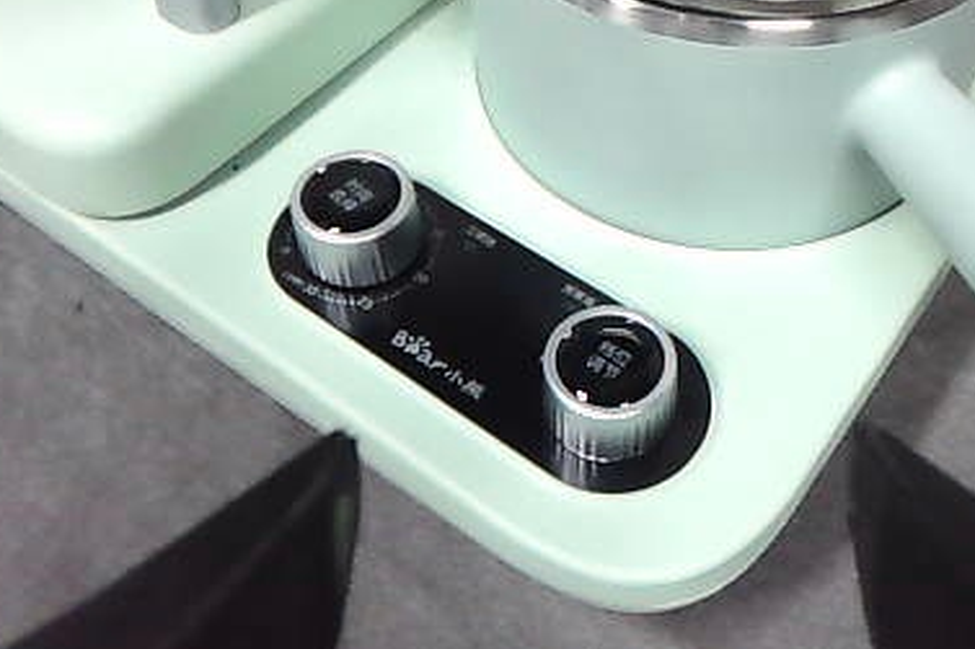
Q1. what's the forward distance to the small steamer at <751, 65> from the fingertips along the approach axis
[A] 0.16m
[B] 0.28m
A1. A

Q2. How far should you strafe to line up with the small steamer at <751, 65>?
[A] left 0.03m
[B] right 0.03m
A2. B

